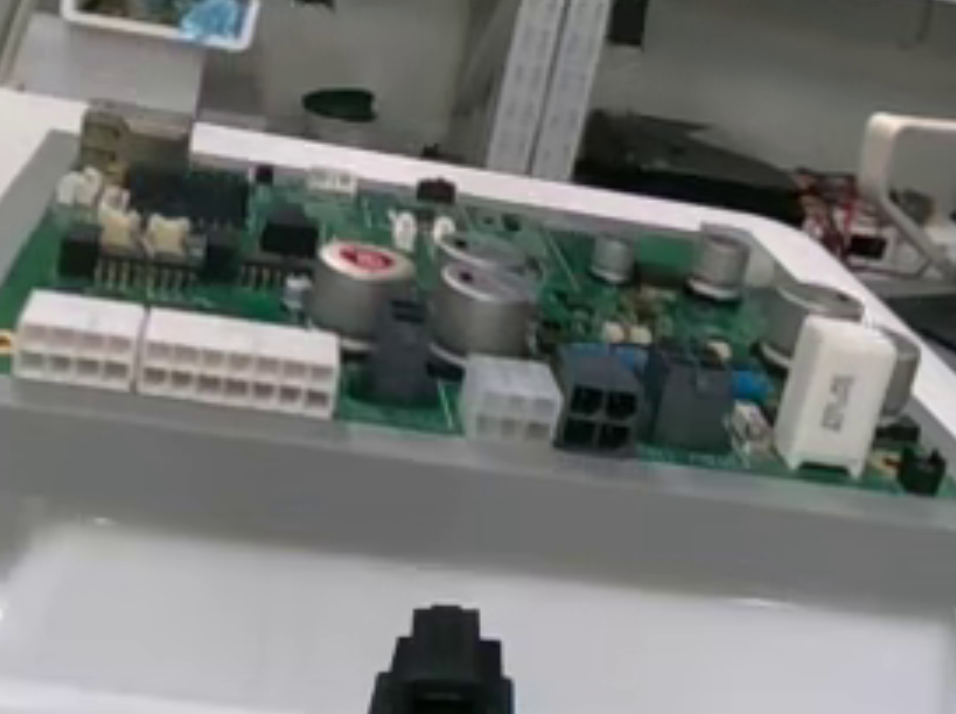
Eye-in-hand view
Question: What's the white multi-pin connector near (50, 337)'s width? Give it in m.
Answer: 0.019

